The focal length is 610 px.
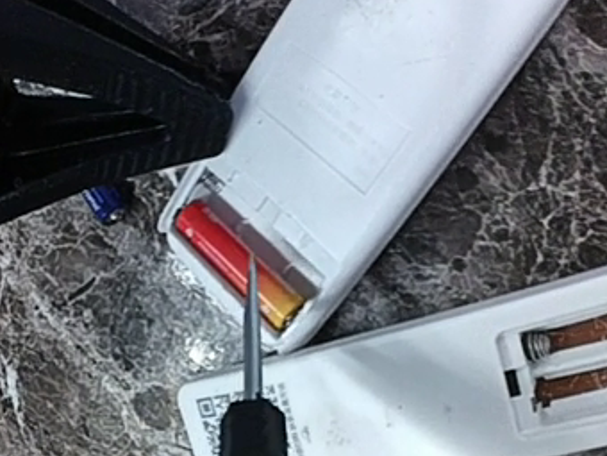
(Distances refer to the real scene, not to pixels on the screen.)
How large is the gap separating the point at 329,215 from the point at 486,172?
0.039 metres

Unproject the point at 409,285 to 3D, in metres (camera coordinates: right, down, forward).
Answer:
(0.027, 0.014, 0.152)

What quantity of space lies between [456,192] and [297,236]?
0.040 m

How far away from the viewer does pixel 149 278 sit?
190 mm

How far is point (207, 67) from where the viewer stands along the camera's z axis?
17.7 cm

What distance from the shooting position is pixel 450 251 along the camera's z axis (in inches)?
5.79

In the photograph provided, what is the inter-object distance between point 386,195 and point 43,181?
8.2cm

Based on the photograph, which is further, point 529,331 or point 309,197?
point 309,197

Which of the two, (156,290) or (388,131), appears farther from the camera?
(156,290)

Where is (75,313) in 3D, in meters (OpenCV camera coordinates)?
(-0.081, 0.030, 0.206)

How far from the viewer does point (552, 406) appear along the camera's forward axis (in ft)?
0.393

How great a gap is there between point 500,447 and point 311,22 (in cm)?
10.4

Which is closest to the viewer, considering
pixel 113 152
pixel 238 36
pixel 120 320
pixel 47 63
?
pixel 47 63

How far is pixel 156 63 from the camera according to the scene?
0.442 ft

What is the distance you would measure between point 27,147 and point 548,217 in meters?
0.129

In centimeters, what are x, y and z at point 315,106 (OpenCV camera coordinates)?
(0.3, -2.8, 14.1)

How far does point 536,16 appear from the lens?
11.8 cm

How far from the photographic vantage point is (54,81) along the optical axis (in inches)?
4.74

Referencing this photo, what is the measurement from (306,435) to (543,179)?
0.273ft

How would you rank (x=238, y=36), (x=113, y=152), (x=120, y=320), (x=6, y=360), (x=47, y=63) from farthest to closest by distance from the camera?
(x=6, y=360) > (x=120, y=320) > (x=238, y=36) > (x=113, y=152) > (x=47, y=63)

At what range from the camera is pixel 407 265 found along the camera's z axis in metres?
0.152

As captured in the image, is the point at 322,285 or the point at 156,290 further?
the point at 156,290

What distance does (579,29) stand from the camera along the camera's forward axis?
131 millimetres
